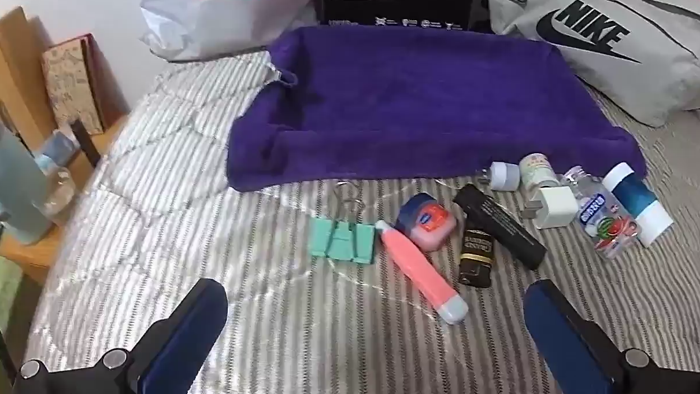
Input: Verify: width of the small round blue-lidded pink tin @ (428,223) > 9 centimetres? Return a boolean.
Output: false
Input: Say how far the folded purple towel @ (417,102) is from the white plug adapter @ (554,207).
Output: Roughly 17.5 centimetres in a straight line.
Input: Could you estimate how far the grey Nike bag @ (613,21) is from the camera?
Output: Close to 33.2 centimetres.
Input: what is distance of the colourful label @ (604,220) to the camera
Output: The camera is 23.2 centimetres from the colourful label @ (604,220).
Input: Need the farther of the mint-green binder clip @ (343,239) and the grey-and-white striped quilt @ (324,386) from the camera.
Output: The mint-green binder clip sits farther back.
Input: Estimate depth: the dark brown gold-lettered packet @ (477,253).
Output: The camera is 23.2 centimetres from the dark brown gold-lettered packet @ (477,253).
